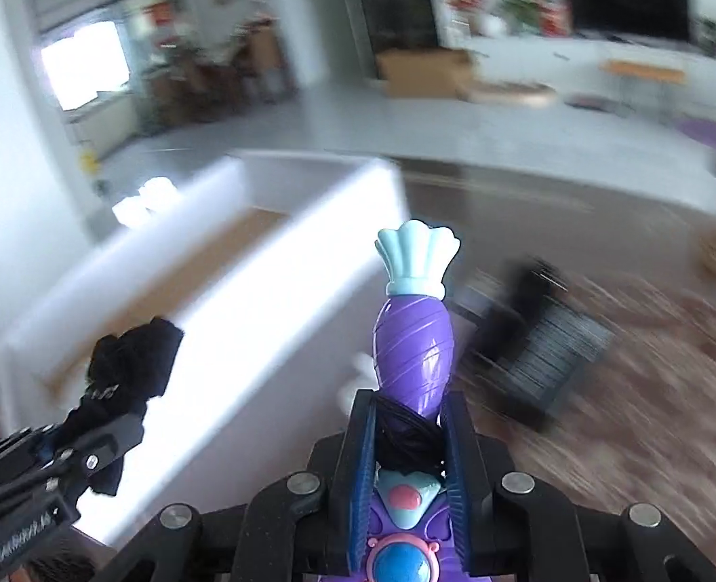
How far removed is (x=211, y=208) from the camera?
63.6 cm

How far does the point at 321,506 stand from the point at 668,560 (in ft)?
0.222

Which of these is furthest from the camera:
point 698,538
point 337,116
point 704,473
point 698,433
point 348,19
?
point 348,19

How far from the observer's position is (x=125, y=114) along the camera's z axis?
424.2 cm

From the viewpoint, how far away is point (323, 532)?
7.0 cm

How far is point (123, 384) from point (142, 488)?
0.167m

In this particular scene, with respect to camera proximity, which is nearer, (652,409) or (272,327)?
(652,409)

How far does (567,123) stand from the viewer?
6.820 feet

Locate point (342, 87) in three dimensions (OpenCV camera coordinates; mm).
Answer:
(-195, -2038, 3863)

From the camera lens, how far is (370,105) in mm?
3102

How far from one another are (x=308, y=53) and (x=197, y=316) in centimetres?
448.6

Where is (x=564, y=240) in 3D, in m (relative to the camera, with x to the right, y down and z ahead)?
(0.231, -0.058, 0.427)

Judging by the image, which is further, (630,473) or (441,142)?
(441,142)

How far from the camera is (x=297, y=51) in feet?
12.786

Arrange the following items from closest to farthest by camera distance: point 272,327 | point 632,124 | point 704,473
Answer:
point 704,473 → point 272,327 → point 632,124

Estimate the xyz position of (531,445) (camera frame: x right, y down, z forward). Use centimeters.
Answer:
(12.1, 11.1, 26.5)

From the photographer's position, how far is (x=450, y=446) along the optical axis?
0.301 ft

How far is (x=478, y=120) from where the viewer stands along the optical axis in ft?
7.699

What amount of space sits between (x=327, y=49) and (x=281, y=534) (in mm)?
4804

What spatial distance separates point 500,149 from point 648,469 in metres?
1.995

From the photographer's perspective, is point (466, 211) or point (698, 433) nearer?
point (698, 433)

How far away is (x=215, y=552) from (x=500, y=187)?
1.874ft

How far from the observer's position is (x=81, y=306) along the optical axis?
0.504 metres
